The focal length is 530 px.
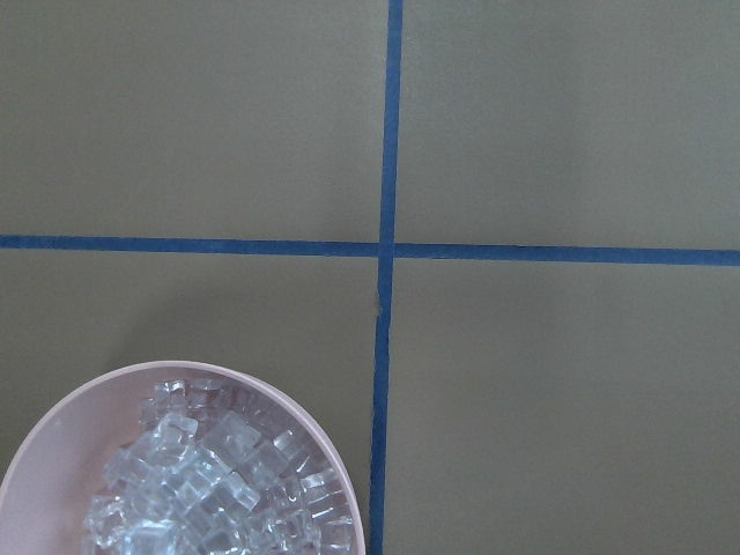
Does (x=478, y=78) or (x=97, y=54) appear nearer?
(x=478, y=78)

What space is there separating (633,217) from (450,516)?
9.08 inches

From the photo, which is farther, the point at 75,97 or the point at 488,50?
the point at 75,97

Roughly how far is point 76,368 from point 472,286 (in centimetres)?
28.8

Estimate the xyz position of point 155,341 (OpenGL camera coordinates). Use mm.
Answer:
(-154, -47, -381)

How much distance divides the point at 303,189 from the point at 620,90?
22.4 centimetres

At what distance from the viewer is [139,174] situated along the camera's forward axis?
0.39m

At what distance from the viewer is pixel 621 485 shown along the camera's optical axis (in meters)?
0.34

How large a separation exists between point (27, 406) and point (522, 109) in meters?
0.41

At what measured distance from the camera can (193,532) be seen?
1.002ft

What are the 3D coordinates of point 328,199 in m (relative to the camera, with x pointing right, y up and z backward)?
(-0.030, 0.053, -0.374)

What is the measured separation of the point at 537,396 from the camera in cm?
35.2

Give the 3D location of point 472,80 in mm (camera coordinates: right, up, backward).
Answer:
(70, 135, -369)

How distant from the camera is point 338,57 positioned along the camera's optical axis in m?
0.38

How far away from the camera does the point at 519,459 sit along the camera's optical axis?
35.0 cm

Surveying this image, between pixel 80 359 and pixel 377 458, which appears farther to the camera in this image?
pixel 80 359

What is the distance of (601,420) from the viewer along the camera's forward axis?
34.7 cm

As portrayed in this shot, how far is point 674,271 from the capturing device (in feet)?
1.14

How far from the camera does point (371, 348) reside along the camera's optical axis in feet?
1.20

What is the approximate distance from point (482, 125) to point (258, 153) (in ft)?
0.52

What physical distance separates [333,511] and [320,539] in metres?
0.02
